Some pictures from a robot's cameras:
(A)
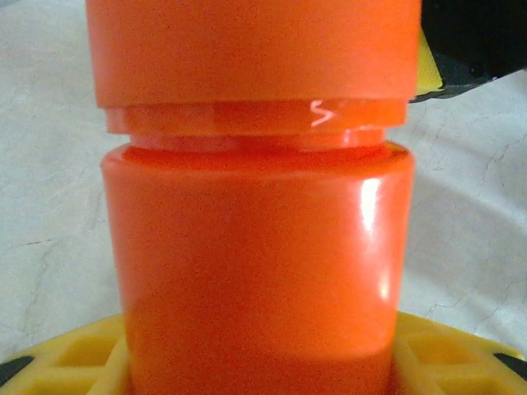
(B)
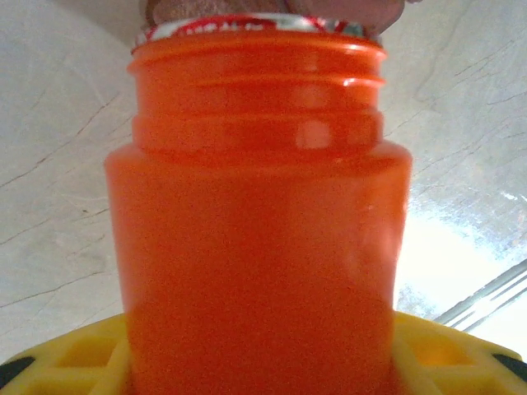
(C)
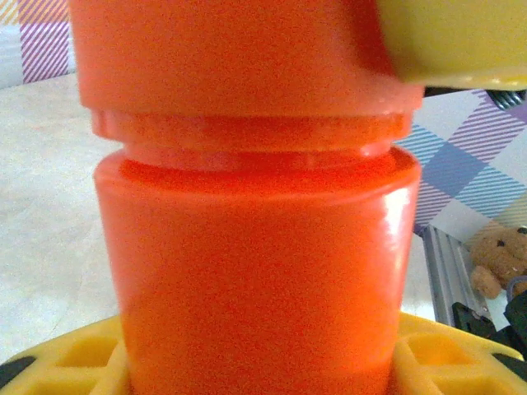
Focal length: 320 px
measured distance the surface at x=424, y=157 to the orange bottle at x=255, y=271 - 67.8 centimeters
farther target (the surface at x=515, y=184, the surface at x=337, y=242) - the surface at x=515, y=184
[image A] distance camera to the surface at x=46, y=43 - 34.6 centimeters
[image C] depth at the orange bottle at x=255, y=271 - 4.6 centimeters
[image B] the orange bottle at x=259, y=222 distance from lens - 4.7 centimeters
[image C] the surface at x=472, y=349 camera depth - 6.2 centimeters
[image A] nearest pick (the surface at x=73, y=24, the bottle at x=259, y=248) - the bottle at x=259, y=248
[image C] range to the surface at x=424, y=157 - 63.3 centimeters
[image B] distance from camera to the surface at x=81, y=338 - 6.7 centimeters
